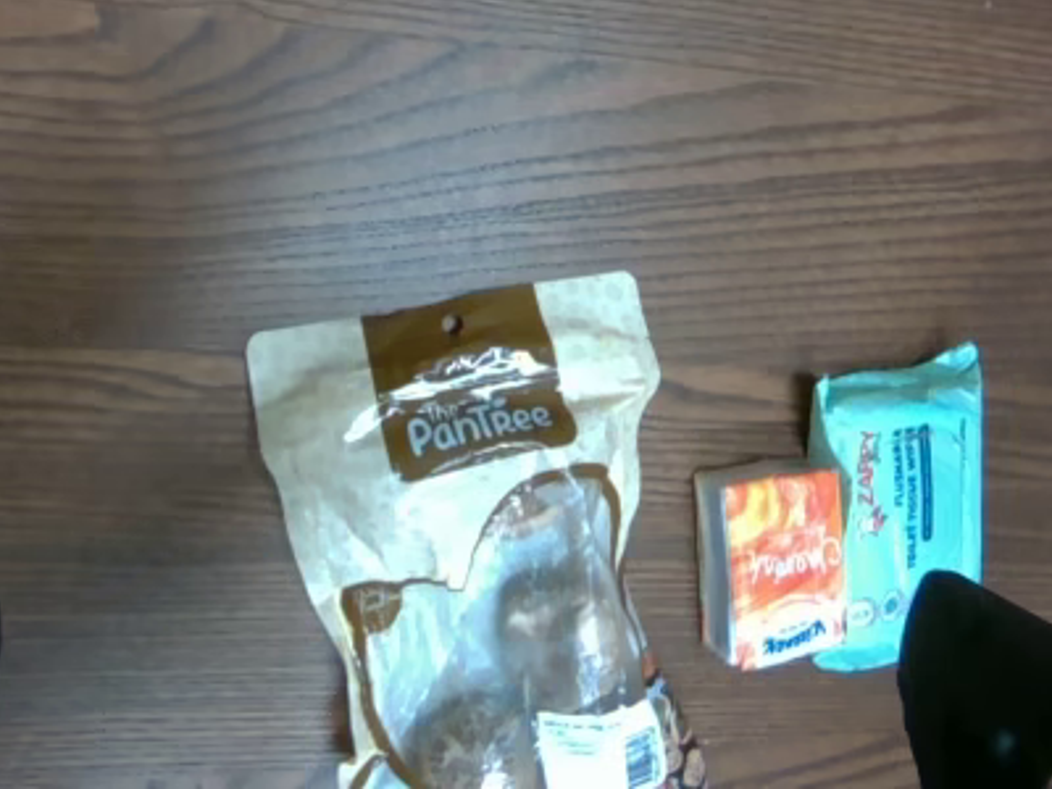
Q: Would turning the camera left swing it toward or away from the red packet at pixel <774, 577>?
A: Away from.
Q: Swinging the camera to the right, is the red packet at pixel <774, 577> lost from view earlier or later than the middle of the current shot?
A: Later.
